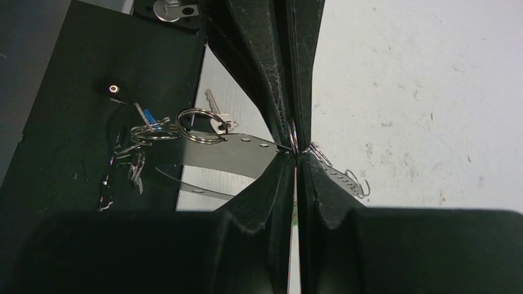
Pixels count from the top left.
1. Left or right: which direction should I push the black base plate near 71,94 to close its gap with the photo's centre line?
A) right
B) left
A
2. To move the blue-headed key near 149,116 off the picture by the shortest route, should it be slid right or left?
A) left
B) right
A
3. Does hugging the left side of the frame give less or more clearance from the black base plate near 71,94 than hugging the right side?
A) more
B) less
B
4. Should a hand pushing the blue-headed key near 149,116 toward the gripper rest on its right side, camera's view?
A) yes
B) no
B
